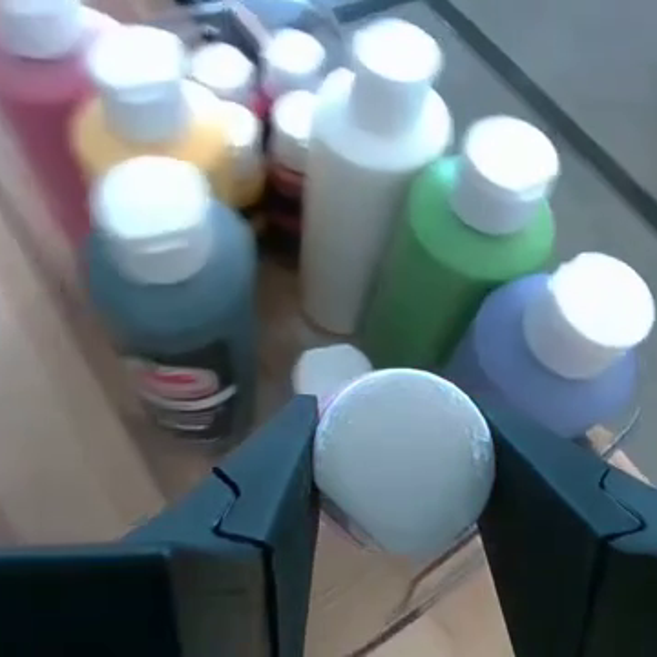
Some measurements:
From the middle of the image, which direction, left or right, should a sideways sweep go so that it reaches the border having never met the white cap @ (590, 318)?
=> Left.
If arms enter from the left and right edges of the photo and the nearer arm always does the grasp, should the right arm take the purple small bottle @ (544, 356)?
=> Yes.
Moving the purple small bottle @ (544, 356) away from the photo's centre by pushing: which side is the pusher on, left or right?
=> Left.
